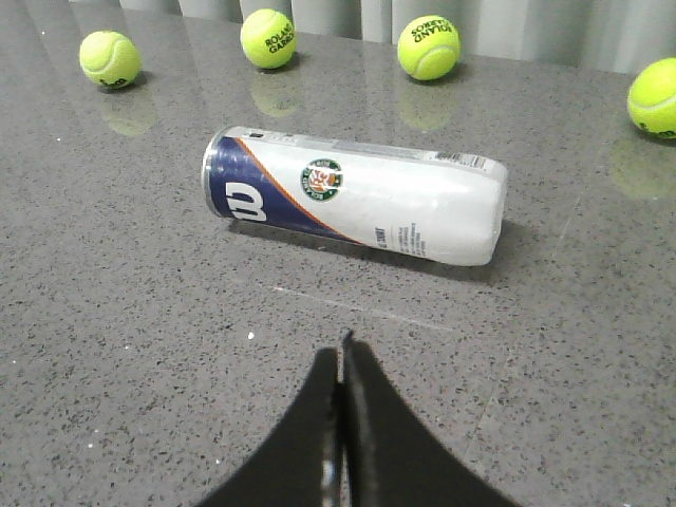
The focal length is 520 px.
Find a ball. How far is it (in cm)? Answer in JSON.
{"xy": [428, 47], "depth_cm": 55.1}
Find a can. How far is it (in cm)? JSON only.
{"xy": [418, 203], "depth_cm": 32.5}
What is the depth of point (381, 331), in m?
0.325
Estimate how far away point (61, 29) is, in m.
0.871
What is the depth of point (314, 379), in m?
0.096
